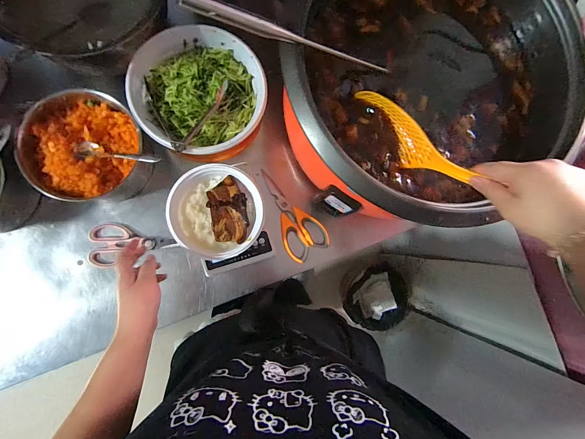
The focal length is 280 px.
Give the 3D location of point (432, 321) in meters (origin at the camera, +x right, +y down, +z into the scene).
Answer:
(0.595, 0.436, 1.191)

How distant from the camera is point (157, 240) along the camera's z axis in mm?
580

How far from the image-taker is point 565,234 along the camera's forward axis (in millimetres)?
269

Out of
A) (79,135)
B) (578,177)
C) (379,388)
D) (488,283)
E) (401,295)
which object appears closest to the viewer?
(578,177)

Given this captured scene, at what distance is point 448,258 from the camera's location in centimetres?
111.2

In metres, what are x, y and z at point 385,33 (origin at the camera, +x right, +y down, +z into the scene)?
(0.162, -0.326, 0.489)

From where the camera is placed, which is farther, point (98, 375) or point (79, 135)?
point (79, 135)

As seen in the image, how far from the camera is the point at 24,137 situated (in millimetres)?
471

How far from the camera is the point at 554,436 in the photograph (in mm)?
670

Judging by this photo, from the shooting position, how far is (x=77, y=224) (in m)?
0.556

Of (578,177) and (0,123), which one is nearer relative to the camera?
(578,177)

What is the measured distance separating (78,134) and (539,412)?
121.3 cm

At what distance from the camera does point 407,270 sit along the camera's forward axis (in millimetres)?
1271

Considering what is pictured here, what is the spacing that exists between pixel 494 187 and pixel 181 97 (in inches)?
20.45

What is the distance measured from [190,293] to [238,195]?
24.3 centimetres

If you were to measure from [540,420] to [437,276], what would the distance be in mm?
546

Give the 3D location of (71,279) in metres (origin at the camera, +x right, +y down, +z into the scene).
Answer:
(-0.442, 0.120, 0.560)

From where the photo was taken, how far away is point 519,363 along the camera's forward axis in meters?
0.787

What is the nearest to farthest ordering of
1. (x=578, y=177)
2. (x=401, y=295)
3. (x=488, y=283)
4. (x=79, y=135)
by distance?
(x=578, y=177) < (x=79, y=135) < (x=488, y=283) < (x=401, y=295)

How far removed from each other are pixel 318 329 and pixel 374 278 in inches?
37.59

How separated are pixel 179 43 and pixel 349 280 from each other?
1123 mm

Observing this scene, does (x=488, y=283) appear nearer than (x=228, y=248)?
No

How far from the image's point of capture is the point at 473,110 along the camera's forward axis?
50.2 centimetres
